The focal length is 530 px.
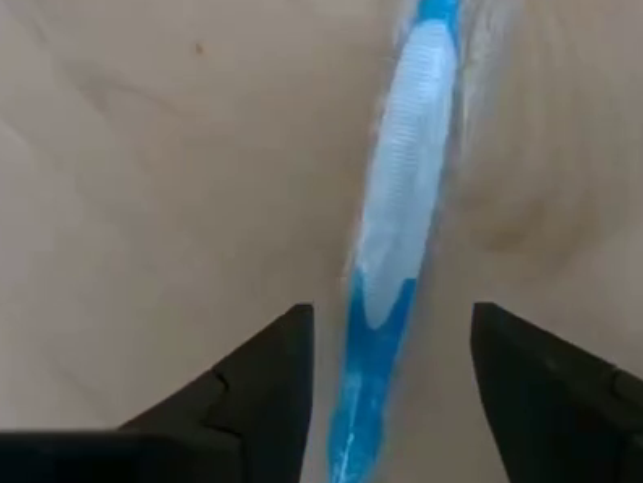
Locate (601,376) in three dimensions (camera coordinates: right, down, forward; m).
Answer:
(0.038, 0.019, 0.070)

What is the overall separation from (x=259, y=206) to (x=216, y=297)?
0.075 ft

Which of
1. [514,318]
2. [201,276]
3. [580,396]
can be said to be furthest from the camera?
[201,276]

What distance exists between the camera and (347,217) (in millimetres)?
113

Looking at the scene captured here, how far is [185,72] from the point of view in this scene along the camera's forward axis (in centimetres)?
10.5

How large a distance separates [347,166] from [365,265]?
0.022m

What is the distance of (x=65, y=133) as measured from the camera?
108mm

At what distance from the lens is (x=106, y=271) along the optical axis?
0.115 meters

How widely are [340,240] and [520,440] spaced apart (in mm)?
53

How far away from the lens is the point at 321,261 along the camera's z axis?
11.5cm

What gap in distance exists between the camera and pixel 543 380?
0.243 ft

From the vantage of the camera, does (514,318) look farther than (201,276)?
No

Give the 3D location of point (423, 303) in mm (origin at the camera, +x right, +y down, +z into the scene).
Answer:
(23, 14, 118)

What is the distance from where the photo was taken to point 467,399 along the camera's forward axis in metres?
0.124

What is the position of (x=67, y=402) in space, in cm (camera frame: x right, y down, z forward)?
(-5.9, 3.7, 12.3)

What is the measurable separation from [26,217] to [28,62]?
3.2 centimetres

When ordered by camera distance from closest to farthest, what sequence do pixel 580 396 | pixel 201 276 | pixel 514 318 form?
pixel 580 396 → pixel 514 318 → pixel 201 276

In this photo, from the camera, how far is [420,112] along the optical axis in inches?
4.15

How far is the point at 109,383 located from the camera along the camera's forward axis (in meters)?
0.122

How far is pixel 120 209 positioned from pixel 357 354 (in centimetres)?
6.1

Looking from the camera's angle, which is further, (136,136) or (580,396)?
(136,136)

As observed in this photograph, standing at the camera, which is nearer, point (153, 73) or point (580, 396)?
point (580, 396)

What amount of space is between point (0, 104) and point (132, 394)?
6.8cm
